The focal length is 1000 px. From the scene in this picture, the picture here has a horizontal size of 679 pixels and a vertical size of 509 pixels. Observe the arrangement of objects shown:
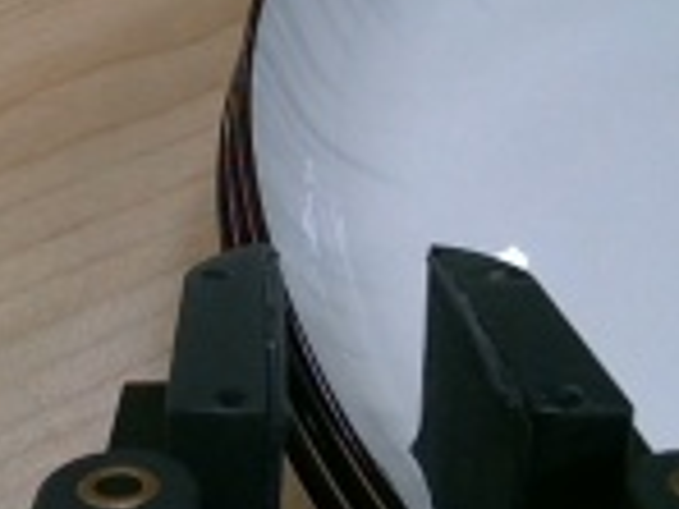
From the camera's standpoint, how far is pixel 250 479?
0.073 metres

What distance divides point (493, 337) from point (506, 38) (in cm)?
10.8

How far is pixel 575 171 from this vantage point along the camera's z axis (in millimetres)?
177

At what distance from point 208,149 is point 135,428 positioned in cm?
9.7

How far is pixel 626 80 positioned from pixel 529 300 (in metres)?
0.111

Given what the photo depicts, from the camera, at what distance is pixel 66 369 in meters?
0.145

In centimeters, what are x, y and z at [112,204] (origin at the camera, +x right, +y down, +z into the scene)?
(-3.8, -0.8, 16.2)

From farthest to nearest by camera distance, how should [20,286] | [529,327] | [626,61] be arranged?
1. [626,61]
2. [20,286]
3. [529,327]

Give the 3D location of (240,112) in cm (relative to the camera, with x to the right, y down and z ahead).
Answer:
(-1.2, -1.6, 11.5)

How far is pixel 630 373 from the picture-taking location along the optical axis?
16.3 centimetres

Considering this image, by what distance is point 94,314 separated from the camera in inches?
5.94

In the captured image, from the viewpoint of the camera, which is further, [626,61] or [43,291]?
[626,61]

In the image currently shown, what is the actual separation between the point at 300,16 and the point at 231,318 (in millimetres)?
64

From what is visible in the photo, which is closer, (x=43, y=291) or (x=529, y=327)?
(x=529, y=327)

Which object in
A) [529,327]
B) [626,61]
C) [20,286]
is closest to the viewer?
[529,327]

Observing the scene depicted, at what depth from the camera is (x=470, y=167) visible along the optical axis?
169mm

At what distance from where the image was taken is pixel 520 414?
7.3 centimetres

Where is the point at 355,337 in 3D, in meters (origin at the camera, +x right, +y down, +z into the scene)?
(0.002, 0.011, 0.132)

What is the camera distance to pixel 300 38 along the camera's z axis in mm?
137

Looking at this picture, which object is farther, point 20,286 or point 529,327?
point 20,286

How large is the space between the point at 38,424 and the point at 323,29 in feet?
0.229

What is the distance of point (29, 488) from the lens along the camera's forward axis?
0.134 meters

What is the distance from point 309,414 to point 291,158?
51mm
